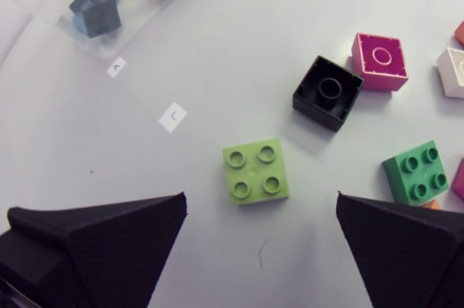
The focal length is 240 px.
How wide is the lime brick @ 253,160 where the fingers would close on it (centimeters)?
3.0 centimeters

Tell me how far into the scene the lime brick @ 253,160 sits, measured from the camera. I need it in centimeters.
12.5 centimeters

